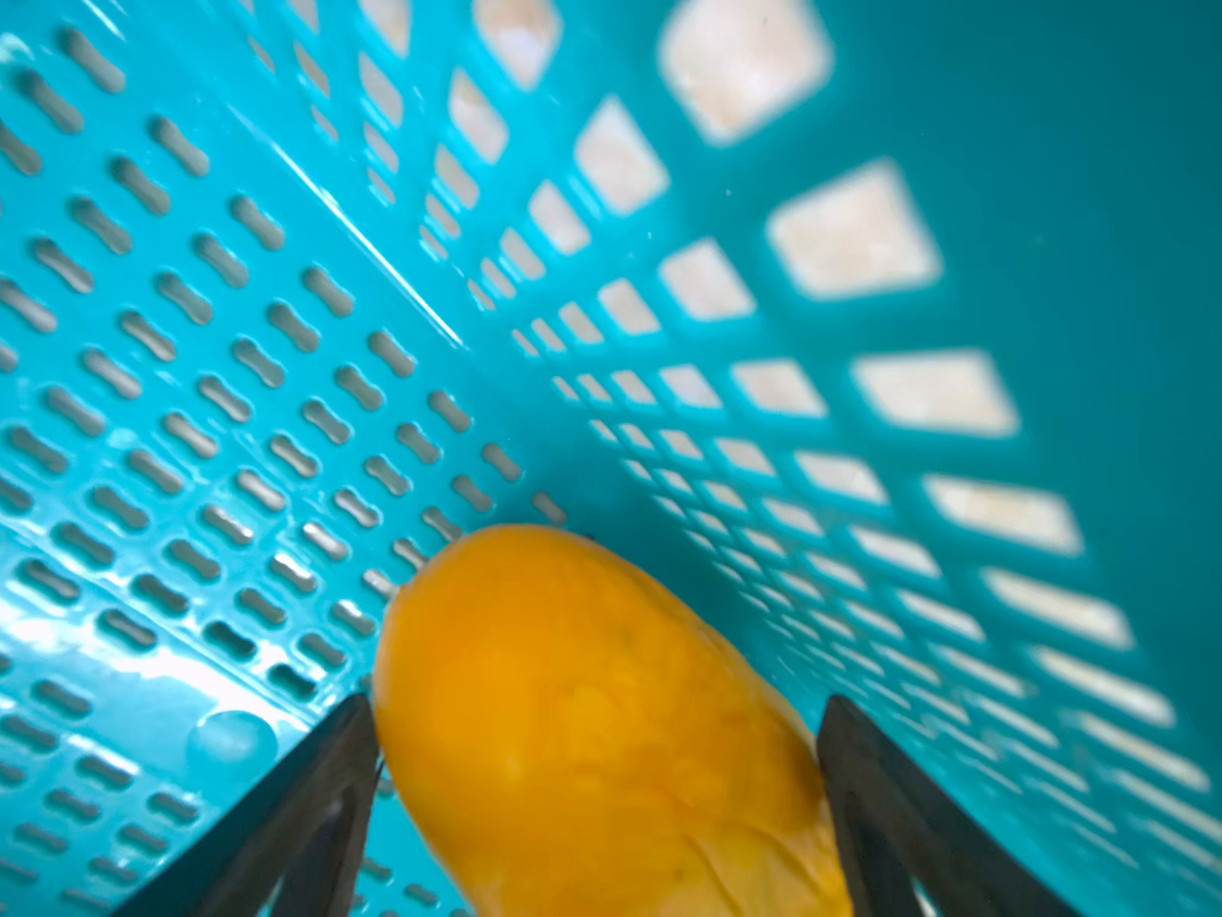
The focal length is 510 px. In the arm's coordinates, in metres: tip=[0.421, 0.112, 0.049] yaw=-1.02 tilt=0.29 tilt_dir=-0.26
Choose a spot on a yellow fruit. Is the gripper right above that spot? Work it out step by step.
Yellow fruit: at (605, 772)
Spot straight below the gripper: (609, 732)
Offset right in the picture ≈ -0.005 m
Offset up in the picture ≈ 0.010 m (measured in the arm's xy plane; from this camera angle, the point appears below the landing spot)
Picture right, in the arm's axes = (cos(yaw), sin(yaw)) = (cos(-1.02), sin(-1.02)) = (0.523, -0.852)
Picture up, in the arm's axes = (-sin(yaw), cos(yaw)) = (0.852, 0.523)
Move = offset right * picture right + offset up * picture up = -0.005 * (0.523, -0.852) + 0.010 * (0.852, 0.523) = (0.006, 0.009) m
Target = tip + move = (0.421, 0.112) + (0.006, 0.009) = (0.427, 0.121) m
Length of the move = sqrt(0.006^2 + 0.009^2) = 0.011 m
Lined up (within 0.02 m)? 0.011 < 0.02, so yes
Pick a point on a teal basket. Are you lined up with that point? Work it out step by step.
Teal basket: at (442, 332)
Spot straight below the gripper: (609, 732)
Offset right in the picture ≈ -0.029 m
Offset up in the picture ≈ 0.066 m
Picture right, in the arm's axes = (cos(yaw), sin(yaw)) = (cos(-1.02), sin(-1.02)) = (0.523, -0.852)
Picture up, in the arm's axes = (-sin(yaw), cos(yaw)) = (0.852, 0.523)
Move = offset right * picture right + offset up * picture up = -0.029 * (0.523, -0.852) + 0.066 * (0.852, 0.523) = (0.041, 0.059) m
Target = tip + move = (0.421, 0.112) + (0.041, 0.059) = (0.462, 0.171) m
Length of the move = sqrt(0.041^2 + 0.059^2) = 0.072 m
Lined up (within 0.02 m)? 0.072 >= 0.02, so no
